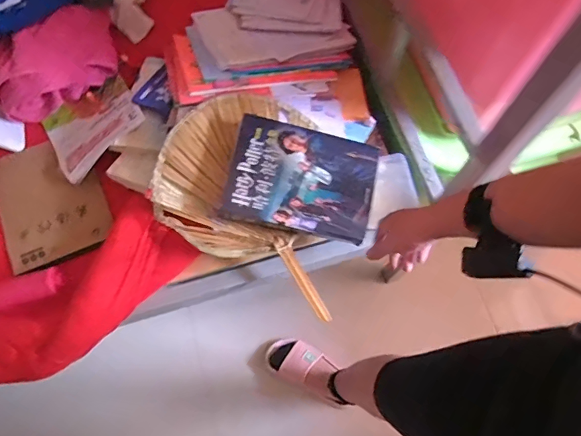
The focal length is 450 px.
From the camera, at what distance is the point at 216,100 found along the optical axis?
0.80 metres

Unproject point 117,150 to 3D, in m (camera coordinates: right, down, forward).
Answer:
(-0.313, -0.121, 0.818)

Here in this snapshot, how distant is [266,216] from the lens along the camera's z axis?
742 millimetres

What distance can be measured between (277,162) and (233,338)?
0.59 metres

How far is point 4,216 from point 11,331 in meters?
0.21

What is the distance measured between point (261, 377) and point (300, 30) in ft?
2.73

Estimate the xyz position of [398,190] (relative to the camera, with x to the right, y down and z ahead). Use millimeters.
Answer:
(205, -52, 848)

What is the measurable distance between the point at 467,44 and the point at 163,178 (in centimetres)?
57.7

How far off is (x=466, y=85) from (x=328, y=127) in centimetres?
28.3

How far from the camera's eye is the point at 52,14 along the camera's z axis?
85.1 centimetres

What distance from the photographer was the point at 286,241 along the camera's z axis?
77.9 centimetres

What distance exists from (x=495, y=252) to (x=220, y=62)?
1.998ft

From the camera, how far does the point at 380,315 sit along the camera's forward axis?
45.25 inches

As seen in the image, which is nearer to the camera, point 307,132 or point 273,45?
point 307,132

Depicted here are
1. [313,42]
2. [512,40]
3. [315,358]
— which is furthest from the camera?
[315,358]

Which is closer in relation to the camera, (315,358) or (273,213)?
(273,213)

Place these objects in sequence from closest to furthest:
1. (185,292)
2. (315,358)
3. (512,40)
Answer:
1. (512,40)
2. (185,292)
3. (315,358)

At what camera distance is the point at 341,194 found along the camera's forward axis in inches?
29.87

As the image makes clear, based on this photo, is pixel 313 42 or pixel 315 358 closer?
pixel 313 42

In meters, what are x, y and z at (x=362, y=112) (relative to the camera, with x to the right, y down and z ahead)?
(0.140, -0.204, 0.868)

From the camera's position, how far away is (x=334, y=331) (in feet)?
3.83

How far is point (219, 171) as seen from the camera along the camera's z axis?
78.2cm

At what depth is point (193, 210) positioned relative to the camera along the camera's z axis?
29.75 inches
